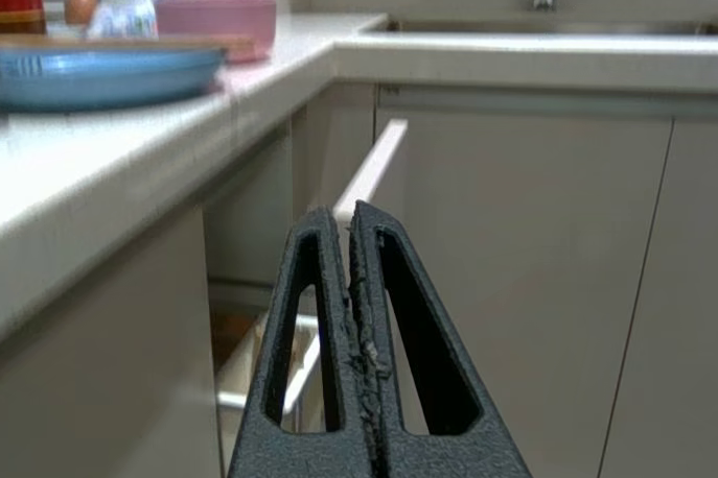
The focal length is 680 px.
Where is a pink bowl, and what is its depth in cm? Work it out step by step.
Location: (208, 13)
Edge pixels: (159, 28), (275, 28)
Span in the image = 275 − 159 = 116 px
Physical span ≈ 10.3 cm
Depth = focal length × physical span ÷ span in the image = 680 × 10.3 ÷ 116 = 60.4 cm
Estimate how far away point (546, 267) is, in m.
0.802
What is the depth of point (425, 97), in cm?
76.3
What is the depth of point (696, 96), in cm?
69.0
